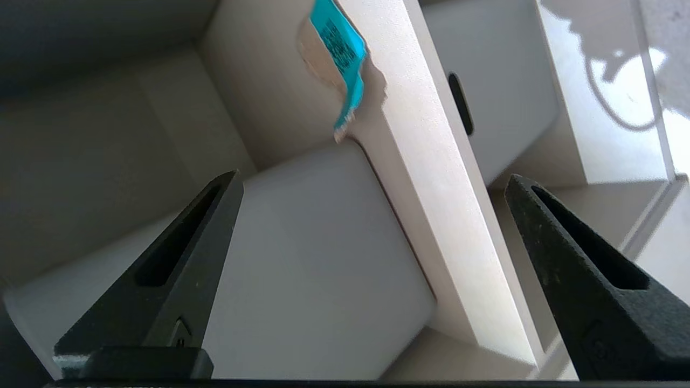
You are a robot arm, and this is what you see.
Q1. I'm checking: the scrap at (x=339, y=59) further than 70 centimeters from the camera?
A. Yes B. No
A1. B. No

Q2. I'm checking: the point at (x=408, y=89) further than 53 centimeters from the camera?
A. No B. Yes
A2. A. No

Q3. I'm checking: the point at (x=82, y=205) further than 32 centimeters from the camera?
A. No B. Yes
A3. B. Yes

